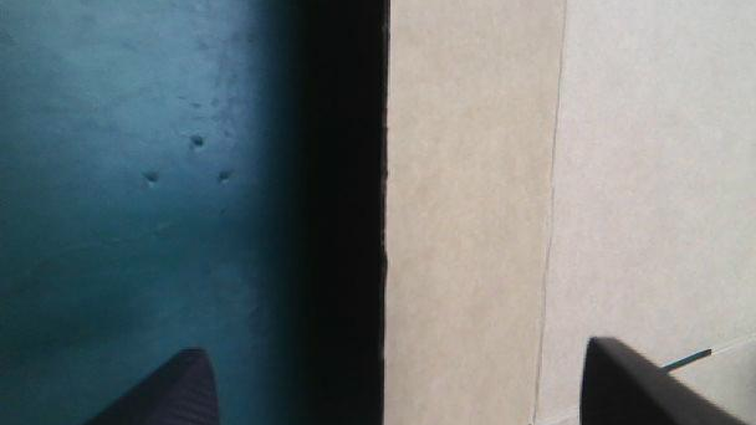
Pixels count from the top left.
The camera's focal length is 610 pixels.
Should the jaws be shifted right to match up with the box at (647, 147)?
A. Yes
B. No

A

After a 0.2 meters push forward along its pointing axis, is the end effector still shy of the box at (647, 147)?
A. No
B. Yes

A

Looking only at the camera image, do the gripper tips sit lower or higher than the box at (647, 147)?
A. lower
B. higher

A

